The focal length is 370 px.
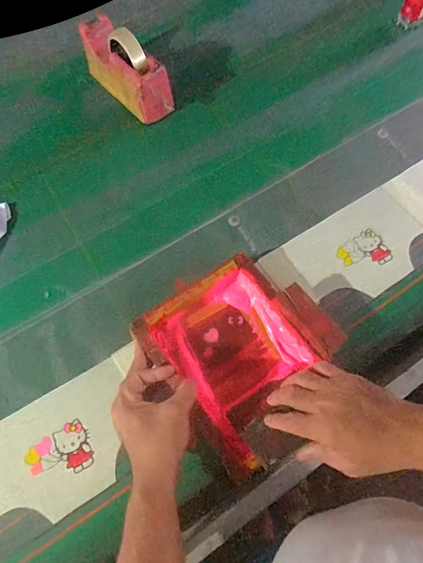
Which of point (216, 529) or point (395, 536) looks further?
point (216, 529)

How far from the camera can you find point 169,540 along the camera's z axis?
38.2 centimetres

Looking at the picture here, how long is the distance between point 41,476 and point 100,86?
2.330 feet

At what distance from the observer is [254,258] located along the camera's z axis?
0.616 meters

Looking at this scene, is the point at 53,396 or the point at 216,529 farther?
the point at 53,396

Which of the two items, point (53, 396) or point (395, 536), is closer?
point (395, 536)

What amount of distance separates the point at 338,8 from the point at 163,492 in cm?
101.0

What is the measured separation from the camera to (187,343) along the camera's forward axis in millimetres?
548

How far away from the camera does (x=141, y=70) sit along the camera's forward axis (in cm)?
66.1

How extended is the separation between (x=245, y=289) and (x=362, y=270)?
19.5cm

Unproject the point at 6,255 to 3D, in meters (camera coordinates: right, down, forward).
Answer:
(-0.341, -0.043, 0.621)

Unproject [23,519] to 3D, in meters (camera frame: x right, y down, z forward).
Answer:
(-0.239, 0.303, 0.475)

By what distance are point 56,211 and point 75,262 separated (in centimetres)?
11.0

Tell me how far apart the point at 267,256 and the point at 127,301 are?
23.5 cm

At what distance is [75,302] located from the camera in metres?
0.584

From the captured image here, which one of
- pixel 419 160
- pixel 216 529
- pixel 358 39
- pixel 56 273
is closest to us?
pixel 216 529

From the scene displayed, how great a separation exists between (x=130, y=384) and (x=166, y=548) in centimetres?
17.1

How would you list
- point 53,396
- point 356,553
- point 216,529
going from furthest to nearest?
point 53,396 > point 216,529 > point 356,553

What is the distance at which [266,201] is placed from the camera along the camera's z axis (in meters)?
0.655

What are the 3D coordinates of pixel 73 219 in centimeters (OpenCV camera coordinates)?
(-24.0, -10.8, 65.0)

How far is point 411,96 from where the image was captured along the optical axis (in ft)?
2.491

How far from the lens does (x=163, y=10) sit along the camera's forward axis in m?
0.808

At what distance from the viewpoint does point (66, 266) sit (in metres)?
0.614
